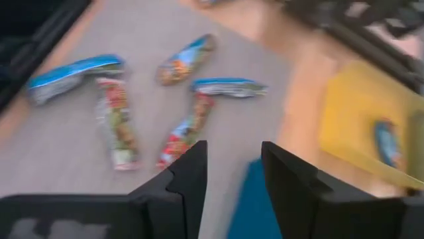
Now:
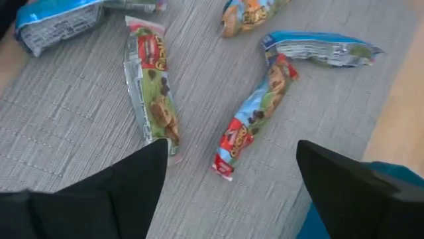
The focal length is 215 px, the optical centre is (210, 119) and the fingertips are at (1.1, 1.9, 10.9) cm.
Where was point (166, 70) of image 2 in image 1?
[127, 107]
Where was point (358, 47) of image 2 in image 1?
[248, 84]
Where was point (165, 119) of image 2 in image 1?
[126, 136]
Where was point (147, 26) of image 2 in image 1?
[113, 82]
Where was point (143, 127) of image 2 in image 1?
[111, 143]
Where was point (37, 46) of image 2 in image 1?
[41, 98]
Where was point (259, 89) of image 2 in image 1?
[190, 115]
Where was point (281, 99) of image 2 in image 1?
[205, 119]
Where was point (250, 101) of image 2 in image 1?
[182, 122]
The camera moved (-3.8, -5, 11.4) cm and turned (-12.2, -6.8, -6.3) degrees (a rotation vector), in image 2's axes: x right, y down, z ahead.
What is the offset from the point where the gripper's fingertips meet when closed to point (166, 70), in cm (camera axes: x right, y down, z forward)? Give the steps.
Match in image 1: (127, 107)
Lens distortion: small
With the camera's turn undone = (127, 107) rotated by (12.2, 6.8, 6.3) degrees = (157, 53)
Disparity in y = 53 − 70 = -17 px
Pixels from centre = 53 − 119 = -66 px
Depth = (focal length × move down − pixels from centre × move ahead) / disparity = (215 × (-5) − (-66) × 11.4) / (-17) = (-1075 − (-752.4)) / (-17) = -322.6 / (-17) = 19.0 cm
Right of the camera = (x − centre x) × depth / focal length = (166 − 210) × 19.0 / 215 = -3.9 cm
Down from the camera = (y − centre y) × depth / focal length = (70 − 119) × 19.0 / 215 = -4.3 cm
From the fingertips = (right, down, depth) − fingertips = (-3.9, -4.3, 19.0) − (1.1, 1.9, 10.9) = (-5.0, -6.2, 8.1) cm
Is that point where the fingertips would close? no
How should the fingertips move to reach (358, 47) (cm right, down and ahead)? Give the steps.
Match in image 1: (248, 84)
Lens distortion: small
With the camera's turn undone = (248, 84) rotated by (12.2, 6.8, 6.3) degrees = (285, 39)
Disparity in x = 285 − 358 = -73 px
Pixels from centre = 285 − 210 = 75 px
Depth = (focal length × move right − pixels from centre × move ahead) / disparity = (215 × (-3.8) − 75 × 11.4) / (-73) = (-817 − 855) / (-73) = -1672 / (-73) = 22.9 cm
Right of the camera = (x − centre x) × depth / focal length = (358 − 210) × 22.9 / 215 = 15.8 cm
Down from the camera = (y − centre y) × depth / focal length = (47 − 119) × 22.9 / 215 = -7.7 cm
From the fingertips = (right, down, depth) − fingertips = (15.8, -7.7, 22.9) − (1.1, 1.9, 10.9) = (14.7, -9.6, 12.0) cm
Is that point where the fingertips would close? no
